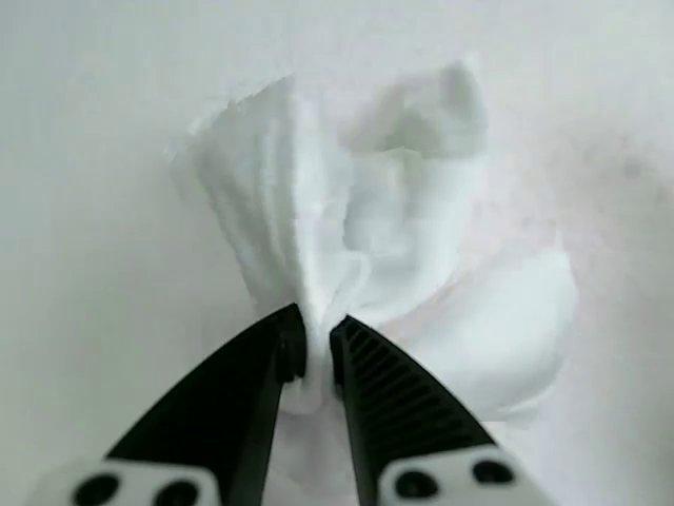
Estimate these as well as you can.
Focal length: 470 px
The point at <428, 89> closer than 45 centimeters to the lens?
yes

